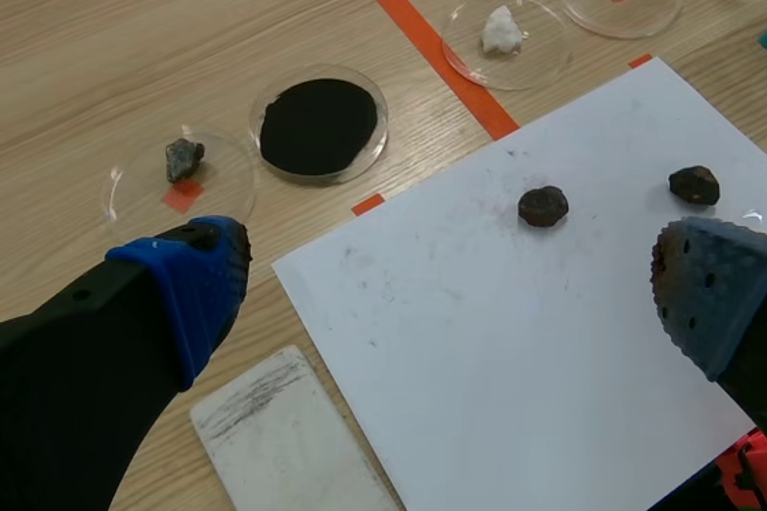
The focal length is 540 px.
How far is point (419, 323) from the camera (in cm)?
29.8
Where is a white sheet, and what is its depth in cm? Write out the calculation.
Position in the image: (511, 363)
Edges: (500, 141), (685, 480)
Size in pixels = √((685 - 500)² + (480 - 141)²) = 386 px
Actual size ≈ 21.7 cm
Distance = focal length × actual size / size in pixels = 540 × 21.7 / 386 = 30.4 cm
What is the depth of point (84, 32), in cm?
40.2
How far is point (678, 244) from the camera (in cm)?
10.3
